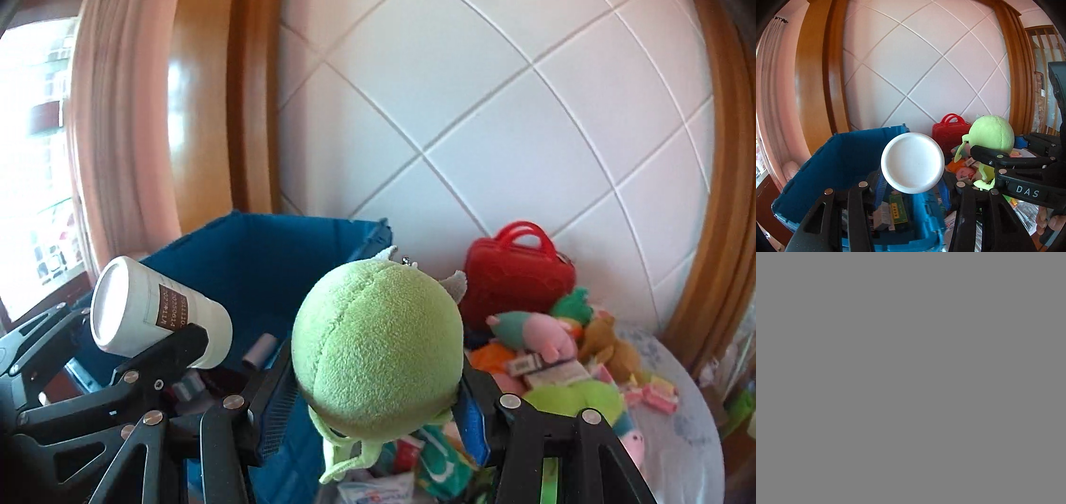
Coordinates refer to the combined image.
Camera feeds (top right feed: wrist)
1. Set the gripper width for the white bottle at pixel [912, 162]: how wide is it? No need to be exact. Use a full sentence.
The real-world width of the white bottle at pixel [912, 162] is close to 2 in.
